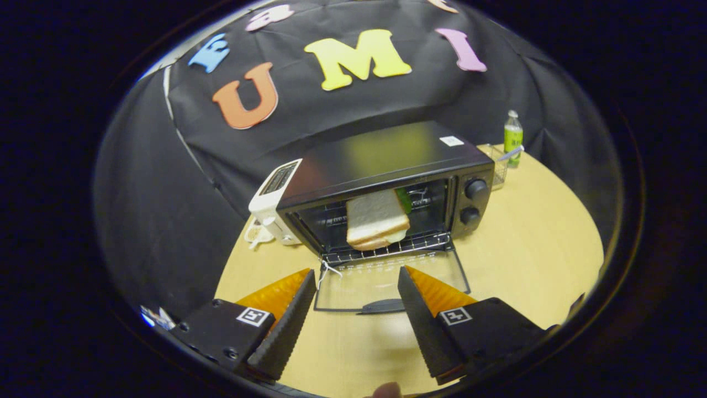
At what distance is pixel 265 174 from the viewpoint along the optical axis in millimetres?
661

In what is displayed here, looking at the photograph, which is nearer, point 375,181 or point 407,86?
point 375,181

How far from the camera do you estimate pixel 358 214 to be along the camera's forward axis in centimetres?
30.9

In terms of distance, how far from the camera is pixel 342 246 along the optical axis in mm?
338

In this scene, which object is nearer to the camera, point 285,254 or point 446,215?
point 446,215

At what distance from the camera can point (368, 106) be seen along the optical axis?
0.540 metres

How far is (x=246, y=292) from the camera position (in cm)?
33.8

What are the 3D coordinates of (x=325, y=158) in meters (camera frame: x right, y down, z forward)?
(-0.064, -0.095, 0.328)

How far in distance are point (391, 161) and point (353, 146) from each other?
0.121 m

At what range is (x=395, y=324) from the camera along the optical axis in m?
0.220

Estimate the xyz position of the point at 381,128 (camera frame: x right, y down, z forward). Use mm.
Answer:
(84, -302, 585)

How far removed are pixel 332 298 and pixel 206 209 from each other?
761 millimetres

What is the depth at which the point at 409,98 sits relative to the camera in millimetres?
515

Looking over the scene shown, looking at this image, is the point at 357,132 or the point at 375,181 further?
the point at 357,132

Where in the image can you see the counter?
[530, 260]

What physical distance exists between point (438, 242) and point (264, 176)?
684 millimetres

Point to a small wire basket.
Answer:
[499,166]

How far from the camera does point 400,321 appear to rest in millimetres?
221

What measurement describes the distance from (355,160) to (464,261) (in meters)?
0.282
